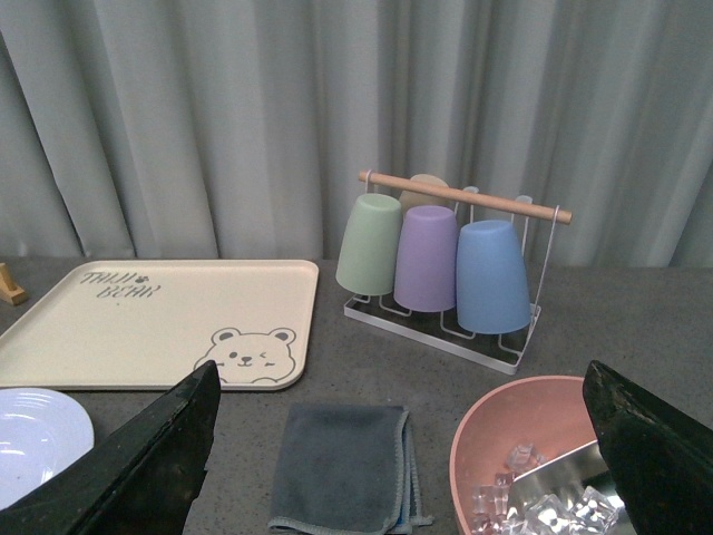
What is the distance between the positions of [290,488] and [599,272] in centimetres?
58.0

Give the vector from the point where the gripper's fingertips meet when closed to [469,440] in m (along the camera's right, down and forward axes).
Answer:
(0.073, 0.098, 0.219)

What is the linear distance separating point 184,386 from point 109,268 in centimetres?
72.8

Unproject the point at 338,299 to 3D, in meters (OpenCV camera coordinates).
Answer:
(-0.027, 0.037, 0.635)

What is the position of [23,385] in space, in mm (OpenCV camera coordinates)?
(-374, 126, 493)

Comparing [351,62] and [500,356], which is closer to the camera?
[500,356]

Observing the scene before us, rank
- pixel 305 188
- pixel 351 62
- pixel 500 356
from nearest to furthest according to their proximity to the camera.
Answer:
pixel 500 356, pixel 351 62, pixel 305 188

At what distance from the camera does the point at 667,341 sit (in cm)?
54.9

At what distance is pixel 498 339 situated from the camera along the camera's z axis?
0.528 metres

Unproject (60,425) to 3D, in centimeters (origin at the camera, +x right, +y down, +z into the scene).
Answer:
(-28.0, 14.4, 41.5)

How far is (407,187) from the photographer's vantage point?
535mm

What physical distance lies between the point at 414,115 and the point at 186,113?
327 mm

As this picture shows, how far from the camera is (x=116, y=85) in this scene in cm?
57.5

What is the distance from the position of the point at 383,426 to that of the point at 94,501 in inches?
14.94

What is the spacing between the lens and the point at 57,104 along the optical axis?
1.943 feet

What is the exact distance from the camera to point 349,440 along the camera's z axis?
0.410 meters

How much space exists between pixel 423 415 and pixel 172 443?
0.402m

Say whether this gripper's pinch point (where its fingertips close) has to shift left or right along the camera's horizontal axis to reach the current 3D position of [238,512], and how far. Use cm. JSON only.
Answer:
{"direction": "left", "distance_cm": 10.5}

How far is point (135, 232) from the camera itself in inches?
28.51

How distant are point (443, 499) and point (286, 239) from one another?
467 mm

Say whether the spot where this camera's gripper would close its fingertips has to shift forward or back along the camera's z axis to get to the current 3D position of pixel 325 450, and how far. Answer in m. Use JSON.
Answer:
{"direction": "forward", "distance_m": 0.301}

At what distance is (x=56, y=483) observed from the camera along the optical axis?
6.4 cm

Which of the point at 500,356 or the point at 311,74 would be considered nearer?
the point at 500,356

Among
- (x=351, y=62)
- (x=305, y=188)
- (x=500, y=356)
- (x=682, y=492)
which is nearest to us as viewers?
(x=682, y=492)

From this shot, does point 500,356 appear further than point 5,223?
No

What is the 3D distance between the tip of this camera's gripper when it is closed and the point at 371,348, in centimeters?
44.7

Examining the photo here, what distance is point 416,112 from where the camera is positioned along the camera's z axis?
2.149ft
